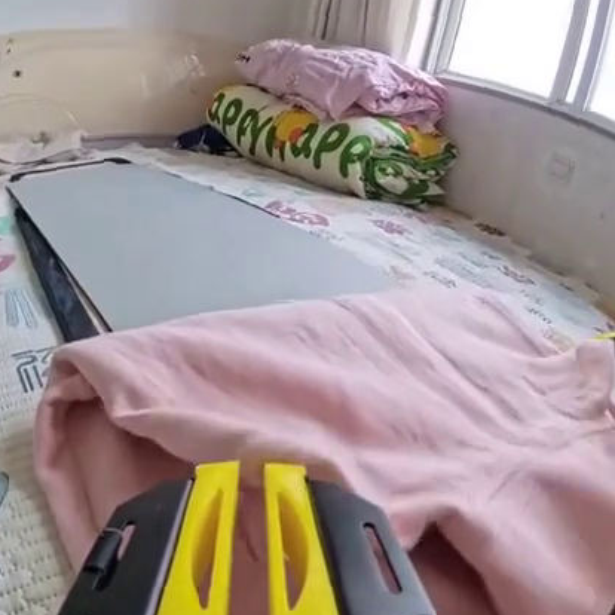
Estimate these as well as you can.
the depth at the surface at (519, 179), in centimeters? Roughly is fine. 168 cm.
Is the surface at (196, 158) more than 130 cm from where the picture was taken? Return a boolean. True
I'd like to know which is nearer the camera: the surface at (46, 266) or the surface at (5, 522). The surface at (5, 522).
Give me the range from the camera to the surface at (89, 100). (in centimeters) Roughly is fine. 197 cm.
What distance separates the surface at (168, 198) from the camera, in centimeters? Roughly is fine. 101 cm.
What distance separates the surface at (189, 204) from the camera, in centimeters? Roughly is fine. 97 cm.
